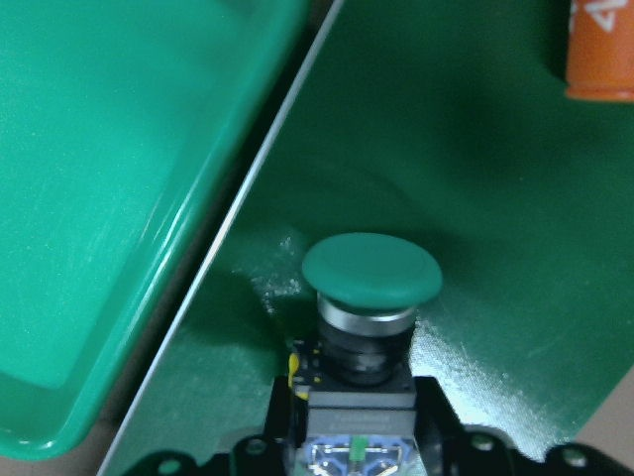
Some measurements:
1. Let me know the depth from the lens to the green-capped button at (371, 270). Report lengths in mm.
134 mm.
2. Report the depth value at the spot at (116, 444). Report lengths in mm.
161 mm.
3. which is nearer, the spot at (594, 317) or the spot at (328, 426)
The spot at (328, 426).
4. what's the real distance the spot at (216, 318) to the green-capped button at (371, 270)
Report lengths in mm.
53 mm.
